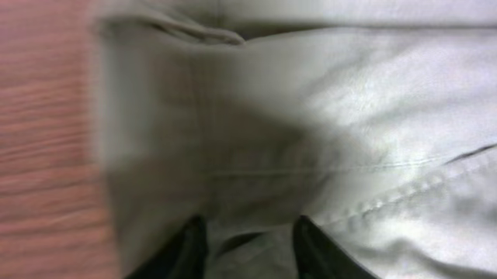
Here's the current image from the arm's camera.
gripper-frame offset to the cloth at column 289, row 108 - Right 0.9 in, up 1.0 in, forward 2.4 in.
